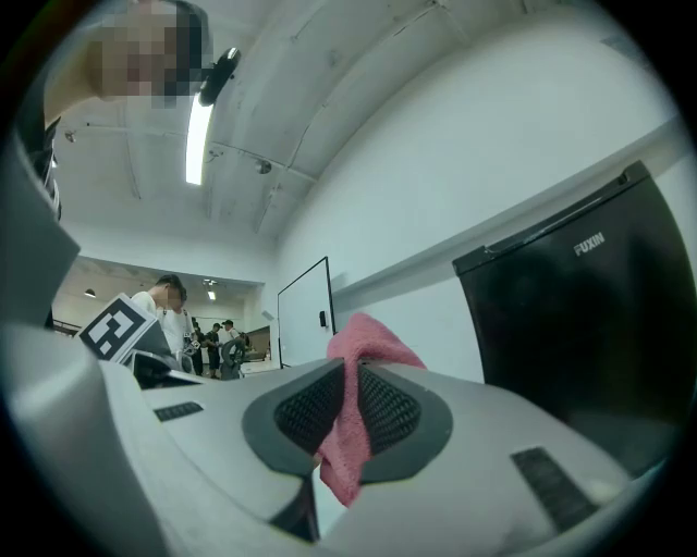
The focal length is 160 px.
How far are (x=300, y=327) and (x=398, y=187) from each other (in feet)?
4.36

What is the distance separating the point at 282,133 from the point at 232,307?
12.913 ft

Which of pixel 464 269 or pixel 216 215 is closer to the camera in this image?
pixel 464 269

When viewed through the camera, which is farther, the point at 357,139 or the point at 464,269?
the point at 357,139

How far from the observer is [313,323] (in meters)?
1.22

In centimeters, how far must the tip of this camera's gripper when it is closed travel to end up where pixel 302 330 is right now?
137.2

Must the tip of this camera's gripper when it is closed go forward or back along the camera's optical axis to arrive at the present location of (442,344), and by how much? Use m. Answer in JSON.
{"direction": "forward", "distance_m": 0.630}

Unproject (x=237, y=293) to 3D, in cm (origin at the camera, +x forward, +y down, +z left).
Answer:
(379.1, 40.1, 286.1)

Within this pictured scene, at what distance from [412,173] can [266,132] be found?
1652 mm

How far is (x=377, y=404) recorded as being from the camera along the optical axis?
7.8 cm

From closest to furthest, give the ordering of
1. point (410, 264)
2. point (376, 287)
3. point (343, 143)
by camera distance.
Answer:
point (410, 264) → point (376, 287) → point (343, 143)

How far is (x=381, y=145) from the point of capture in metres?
1.06

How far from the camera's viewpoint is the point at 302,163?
1.69m

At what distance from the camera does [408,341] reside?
0.89m

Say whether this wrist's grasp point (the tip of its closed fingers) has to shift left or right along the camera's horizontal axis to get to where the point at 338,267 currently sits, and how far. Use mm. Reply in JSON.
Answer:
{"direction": "left", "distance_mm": 77}

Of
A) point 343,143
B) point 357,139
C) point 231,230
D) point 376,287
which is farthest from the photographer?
point 231,230

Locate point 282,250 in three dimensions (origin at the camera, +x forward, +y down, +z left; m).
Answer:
(2.589, -0.445, 1.088)

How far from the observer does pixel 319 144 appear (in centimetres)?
148.5

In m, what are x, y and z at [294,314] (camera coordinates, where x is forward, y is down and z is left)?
(1.518, 0.358, 0.519)

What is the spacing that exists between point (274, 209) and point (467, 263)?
9.071 feet

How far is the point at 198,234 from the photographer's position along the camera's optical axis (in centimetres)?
221.8

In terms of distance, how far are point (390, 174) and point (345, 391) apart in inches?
46.87

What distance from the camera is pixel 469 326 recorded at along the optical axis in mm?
647

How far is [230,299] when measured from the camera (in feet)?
11.98

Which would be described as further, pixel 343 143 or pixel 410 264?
pixel 343 143

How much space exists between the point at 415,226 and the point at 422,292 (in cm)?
35.7

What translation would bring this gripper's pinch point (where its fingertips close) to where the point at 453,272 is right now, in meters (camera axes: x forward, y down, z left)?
(0.633, -0.079, -0.528)
